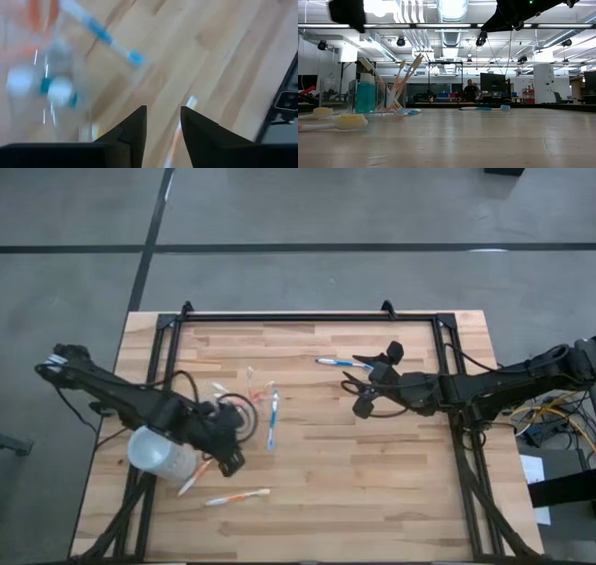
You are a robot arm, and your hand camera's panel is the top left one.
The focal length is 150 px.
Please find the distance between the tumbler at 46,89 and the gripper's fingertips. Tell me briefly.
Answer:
About 22.0 cm straight-line.
